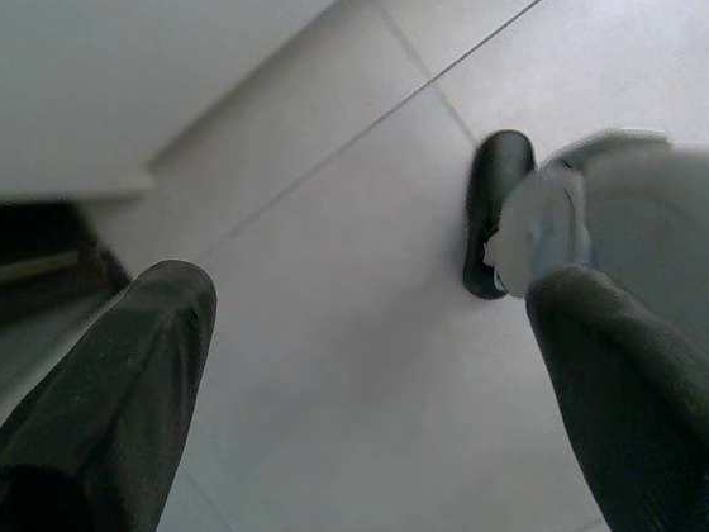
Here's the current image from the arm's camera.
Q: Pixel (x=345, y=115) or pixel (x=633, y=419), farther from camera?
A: pixel (x=345, y=115)
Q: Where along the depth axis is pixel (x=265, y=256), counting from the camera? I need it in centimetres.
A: 60.3 centimeters
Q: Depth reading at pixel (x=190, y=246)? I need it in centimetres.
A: 61.1 centimeters
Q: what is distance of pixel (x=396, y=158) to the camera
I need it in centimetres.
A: 57.0 centimeters
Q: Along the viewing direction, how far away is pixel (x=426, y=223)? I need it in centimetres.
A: 57.8 centimeters
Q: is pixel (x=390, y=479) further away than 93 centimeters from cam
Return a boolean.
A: false
